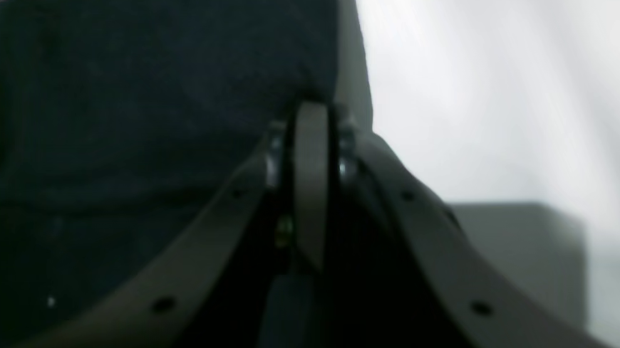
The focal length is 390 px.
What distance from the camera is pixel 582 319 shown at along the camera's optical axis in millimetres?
118

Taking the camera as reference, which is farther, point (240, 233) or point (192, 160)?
point (192, 160)

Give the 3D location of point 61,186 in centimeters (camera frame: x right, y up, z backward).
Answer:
(-10.6, -0.5, -17.0)

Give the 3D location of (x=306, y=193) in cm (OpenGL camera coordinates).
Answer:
(-0.1, -0.5, -9.4)

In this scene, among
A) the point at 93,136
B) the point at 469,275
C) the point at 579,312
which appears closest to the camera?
the point at 469,275

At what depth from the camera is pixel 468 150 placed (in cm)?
12.8

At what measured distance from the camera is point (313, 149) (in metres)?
0.097

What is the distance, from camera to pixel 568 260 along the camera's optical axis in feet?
0.391

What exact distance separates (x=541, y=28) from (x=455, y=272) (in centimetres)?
9.9

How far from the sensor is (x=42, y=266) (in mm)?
176

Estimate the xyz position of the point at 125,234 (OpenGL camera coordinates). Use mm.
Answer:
(-77, -25, -165)

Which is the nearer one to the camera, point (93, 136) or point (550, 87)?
point (550, 87)

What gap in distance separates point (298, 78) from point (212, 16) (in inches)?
1.71

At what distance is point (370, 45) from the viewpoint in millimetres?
138

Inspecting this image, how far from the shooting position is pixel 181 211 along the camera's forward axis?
156 mm

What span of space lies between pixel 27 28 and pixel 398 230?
0.189 metres

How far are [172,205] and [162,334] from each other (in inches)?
4.36

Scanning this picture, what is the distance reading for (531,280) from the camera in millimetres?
123

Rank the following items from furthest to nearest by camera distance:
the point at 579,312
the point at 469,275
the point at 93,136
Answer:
the point at 93,136, the point at 579,312, the point at 469,275

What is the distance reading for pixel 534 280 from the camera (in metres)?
0.122

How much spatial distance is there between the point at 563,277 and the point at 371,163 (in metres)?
0.078

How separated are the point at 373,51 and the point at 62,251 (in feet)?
0.512

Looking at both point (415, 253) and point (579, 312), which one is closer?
point (415, 253)
